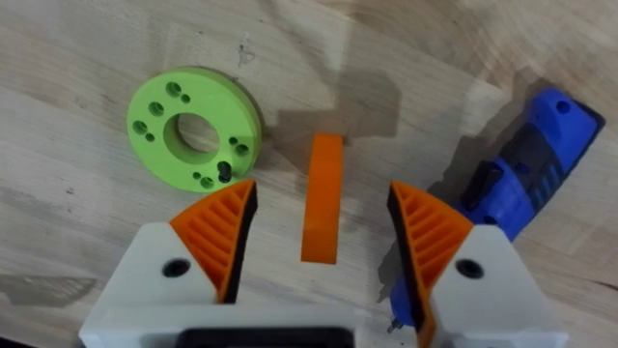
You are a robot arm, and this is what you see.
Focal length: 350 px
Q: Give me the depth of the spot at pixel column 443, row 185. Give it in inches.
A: 10.6 inches
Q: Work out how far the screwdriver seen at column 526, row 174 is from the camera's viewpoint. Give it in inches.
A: 8.7 inches
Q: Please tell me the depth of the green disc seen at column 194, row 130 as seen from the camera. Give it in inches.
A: 10.1 inches
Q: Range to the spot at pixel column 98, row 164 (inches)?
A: 10.9 inches
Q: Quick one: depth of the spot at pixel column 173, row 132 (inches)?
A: 9.9 inches
